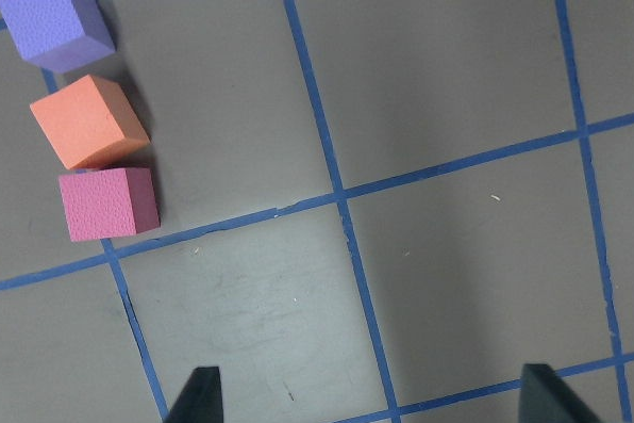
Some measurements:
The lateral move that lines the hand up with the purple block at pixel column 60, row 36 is 0.25 meters left.
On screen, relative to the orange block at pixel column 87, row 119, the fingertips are lower.
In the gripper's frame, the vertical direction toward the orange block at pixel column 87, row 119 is up.
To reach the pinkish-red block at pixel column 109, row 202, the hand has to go left.
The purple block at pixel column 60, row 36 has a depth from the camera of 0.41 meters.
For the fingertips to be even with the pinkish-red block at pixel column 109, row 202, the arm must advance 0.29 meters.
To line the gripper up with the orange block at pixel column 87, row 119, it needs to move 0.23 meters left.
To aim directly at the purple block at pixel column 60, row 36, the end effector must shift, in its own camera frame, up.
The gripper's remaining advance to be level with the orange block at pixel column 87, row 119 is 0.29 meters.
